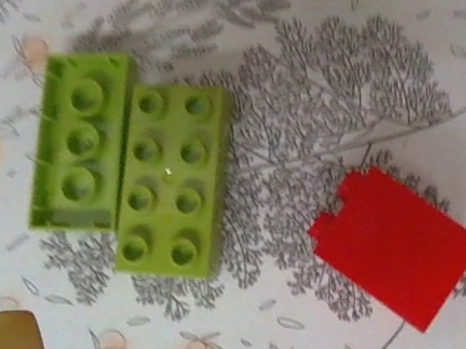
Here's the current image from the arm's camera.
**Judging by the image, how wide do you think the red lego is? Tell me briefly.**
That'd be about 3.8 cm.

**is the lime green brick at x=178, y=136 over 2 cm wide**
yes

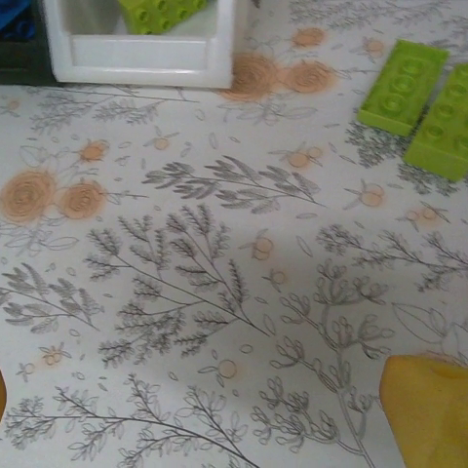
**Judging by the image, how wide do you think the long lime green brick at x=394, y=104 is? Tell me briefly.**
That'd be about 3.3 cm.

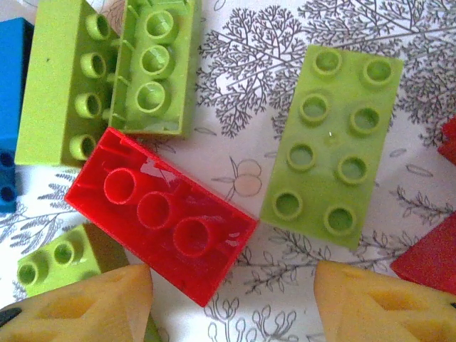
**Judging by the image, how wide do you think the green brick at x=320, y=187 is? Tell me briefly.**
That'd be about 3.1 cm.

